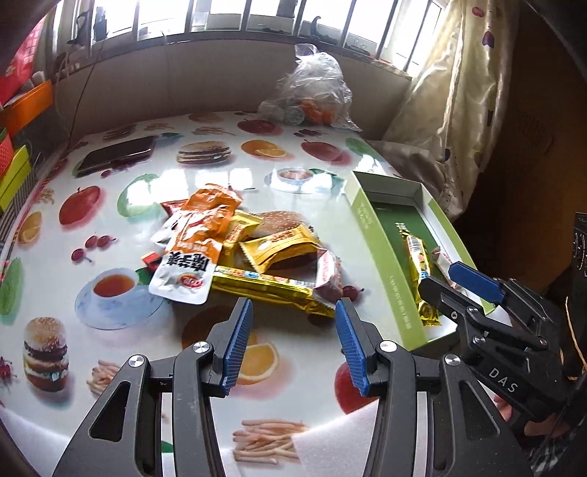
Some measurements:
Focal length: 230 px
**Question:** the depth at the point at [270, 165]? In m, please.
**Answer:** ~0.339 m

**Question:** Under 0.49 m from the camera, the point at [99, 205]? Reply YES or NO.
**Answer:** YES

